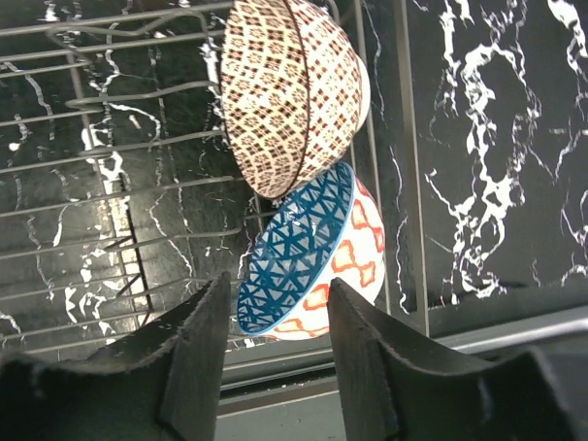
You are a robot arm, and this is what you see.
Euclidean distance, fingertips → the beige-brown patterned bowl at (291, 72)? 12.6 centimetres.
